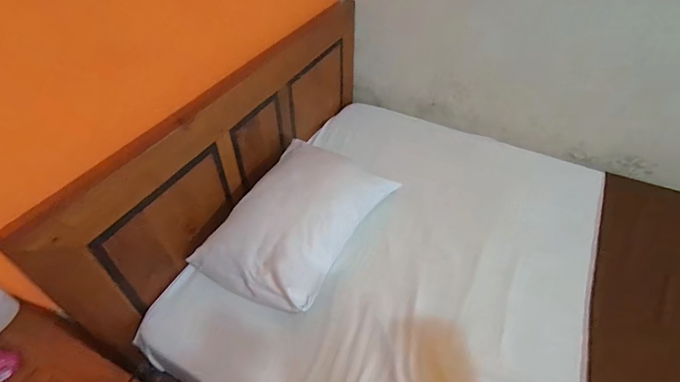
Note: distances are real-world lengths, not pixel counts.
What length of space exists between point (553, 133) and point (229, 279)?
1235 millimetres

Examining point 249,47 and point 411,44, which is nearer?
point 249,47

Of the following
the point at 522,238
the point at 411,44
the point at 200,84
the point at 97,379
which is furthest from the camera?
the point at 411,44

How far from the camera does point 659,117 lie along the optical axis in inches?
48.31

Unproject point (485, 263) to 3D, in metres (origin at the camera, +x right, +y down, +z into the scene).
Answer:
(0.404, 0.200, 1.061)

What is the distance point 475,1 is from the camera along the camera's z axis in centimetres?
131.9

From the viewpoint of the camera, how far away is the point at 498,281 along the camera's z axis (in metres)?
1.018

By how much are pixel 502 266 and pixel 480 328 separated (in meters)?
0.205

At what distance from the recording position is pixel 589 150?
4.501 ft

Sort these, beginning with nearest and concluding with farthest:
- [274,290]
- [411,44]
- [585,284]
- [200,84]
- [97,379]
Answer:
[97,379] → [274,290] → [585,284] → [200,84] → [411,44]

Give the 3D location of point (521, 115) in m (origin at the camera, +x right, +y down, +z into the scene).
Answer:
(0.671, -0.278, 1.417)

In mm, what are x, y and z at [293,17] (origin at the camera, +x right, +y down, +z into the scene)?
(-164, -611, 1344)

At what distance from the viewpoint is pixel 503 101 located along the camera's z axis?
4.675 feet

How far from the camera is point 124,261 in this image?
882 mm

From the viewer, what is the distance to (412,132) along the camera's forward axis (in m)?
1.510

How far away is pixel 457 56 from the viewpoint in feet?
4.688

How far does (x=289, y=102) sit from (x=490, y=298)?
32.71 inches

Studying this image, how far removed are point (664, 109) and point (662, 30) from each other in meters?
0.242

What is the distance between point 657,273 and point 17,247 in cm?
141.6

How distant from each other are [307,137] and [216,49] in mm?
457

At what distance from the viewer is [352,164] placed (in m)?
1.116

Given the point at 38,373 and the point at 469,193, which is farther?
the point at 469,193

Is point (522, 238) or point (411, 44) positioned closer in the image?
point (522, 238)
